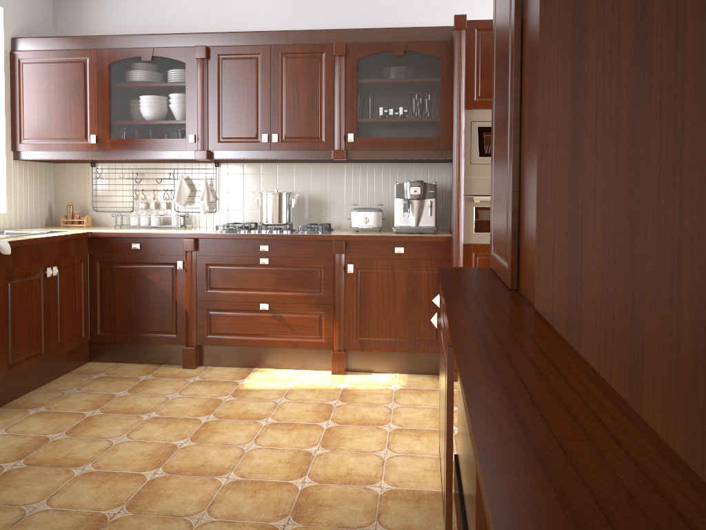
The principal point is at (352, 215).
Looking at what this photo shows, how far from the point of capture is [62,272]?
11.4 feet

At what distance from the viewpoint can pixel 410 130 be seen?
142 inches

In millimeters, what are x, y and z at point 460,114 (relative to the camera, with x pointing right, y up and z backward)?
(597, 564, -3374)

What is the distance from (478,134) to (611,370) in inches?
88.1

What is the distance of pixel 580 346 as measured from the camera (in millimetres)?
1367

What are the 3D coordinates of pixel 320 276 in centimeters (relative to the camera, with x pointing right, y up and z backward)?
(-19, -35, -358)

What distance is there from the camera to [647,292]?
53.0 inches

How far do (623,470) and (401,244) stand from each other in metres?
2.95

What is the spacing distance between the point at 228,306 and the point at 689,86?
2867 mm

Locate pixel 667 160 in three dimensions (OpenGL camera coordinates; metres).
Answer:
(0.69, 0.12, -1.33)

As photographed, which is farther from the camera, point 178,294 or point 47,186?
point 47,186

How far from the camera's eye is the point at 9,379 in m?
3.04

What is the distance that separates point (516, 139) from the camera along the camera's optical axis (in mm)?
1589

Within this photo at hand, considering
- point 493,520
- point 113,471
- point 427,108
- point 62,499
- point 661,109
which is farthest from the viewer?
point 427,108

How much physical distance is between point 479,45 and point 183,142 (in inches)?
73.0

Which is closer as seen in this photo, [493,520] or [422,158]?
[493,520]

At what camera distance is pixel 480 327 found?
1.16 m

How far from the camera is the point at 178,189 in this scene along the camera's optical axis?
4.14 meters

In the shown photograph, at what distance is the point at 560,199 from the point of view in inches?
53.6

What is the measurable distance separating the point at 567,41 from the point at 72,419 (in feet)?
8.71

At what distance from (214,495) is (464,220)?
1.99m

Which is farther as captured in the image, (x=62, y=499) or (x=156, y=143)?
(x=156, y=143)

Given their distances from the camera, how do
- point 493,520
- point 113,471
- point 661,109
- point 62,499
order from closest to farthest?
1. point 493,520
2. point 661,109
3. point 62,499
4. point 113,471
